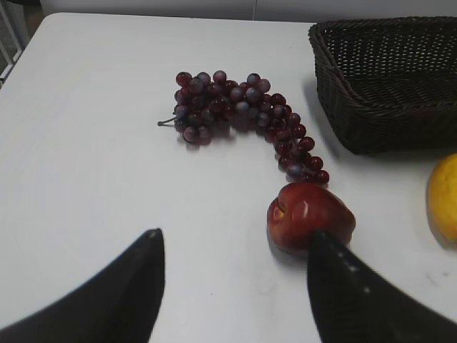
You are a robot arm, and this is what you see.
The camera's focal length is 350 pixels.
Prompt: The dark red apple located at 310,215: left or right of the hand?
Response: right

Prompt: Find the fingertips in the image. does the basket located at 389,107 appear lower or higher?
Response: higher

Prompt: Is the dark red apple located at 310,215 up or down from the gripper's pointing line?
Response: down

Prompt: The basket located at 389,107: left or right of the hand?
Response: right

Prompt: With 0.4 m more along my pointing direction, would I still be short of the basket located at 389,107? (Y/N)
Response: N

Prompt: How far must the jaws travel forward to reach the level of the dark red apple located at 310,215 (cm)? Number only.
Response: 18.8

